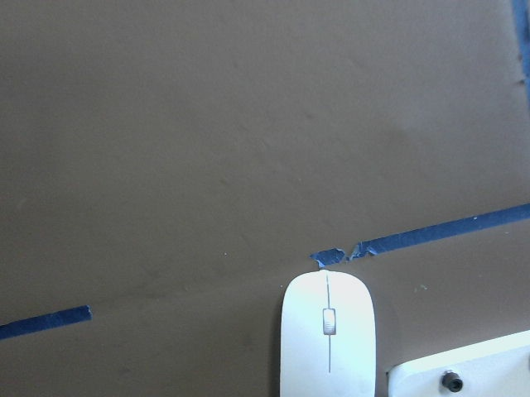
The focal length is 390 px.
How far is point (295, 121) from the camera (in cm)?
24.0
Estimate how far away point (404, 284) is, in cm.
25.1
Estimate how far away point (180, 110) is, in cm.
23.7
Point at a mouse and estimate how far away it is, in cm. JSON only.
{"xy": [328, 318], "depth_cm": 22.9}
